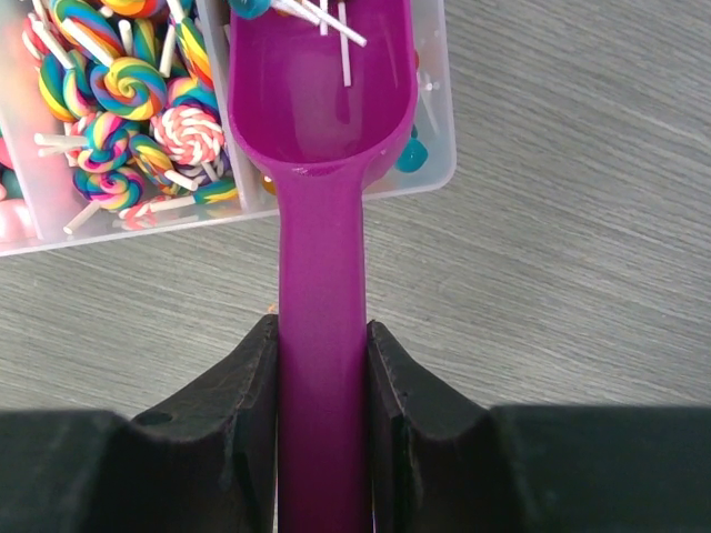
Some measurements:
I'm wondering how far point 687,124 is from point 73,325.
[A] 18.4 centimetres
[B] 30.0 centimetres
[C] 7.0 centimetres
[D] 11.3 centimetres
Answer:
[B] 30.0 centimetres
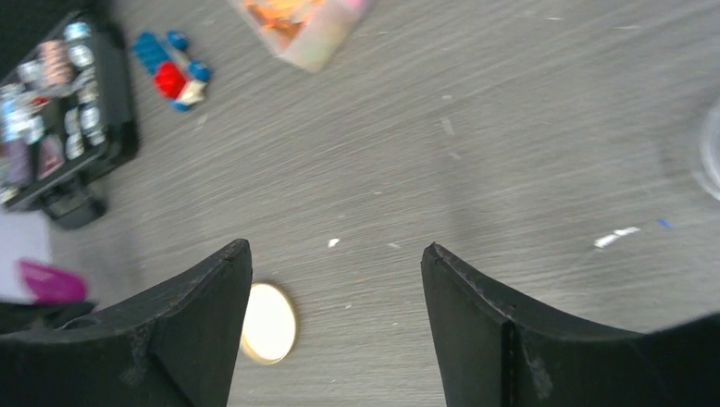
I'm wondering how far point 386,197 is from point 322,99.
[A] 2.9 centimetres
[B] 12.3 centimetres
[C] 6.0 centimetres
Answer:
[B] 12.3 centimetres
